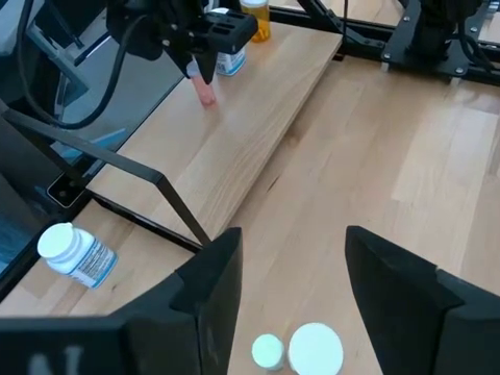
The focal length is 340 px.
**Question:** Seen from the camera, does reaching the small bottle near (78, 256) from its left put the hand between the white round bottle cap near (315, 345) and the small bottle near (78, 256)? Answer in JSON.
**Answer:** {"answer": "no"}

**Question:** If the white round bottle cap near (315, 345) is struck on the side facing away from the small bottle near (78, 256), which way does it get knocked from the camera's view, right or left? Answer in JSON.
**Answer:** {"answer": "left"}

